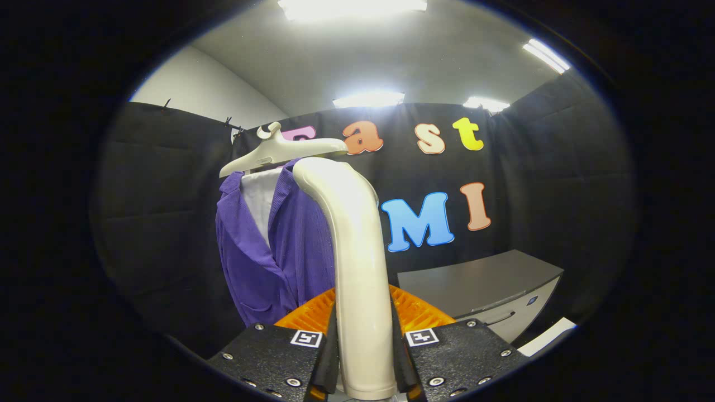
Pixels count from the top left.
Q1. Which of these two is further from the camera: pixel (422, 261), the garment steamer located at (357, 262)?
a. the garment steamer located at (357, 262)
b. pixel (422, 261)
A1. b. pixel (422, 261)

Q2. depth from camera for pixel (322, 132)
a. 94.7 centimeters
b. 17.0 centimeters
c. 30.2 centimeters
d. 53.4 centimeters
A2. a. 94.7 centimeters

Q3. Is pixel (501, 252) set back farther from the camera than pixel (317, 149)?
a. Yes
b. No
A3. a. Yes

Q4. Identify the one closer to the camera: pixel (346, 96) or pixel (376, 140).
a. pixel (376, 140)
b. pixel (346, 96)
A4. a. pixel (376, 140)

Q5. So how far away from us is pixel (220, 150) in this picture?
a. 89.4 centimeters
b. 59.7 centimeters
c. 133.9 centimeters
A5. a. 89.4 centimeters

